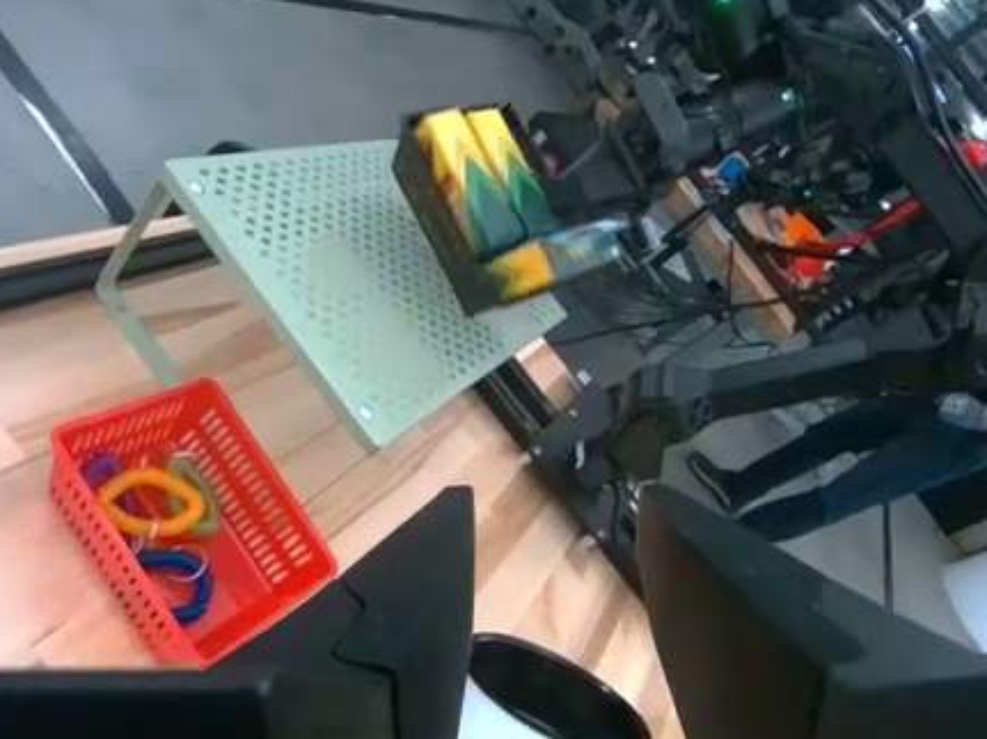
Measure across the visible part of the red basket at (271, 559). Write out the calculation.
Actual size ≈ 11.7 cm
Edge pixels: (99, 569), (269, 458)
Size in the image = √((269 − 99)² + (569 − 458)²) = 203 px
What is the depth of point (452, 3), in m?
4.06
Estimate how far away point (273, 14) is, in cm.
266.6
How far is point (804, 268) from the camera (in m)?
2.03
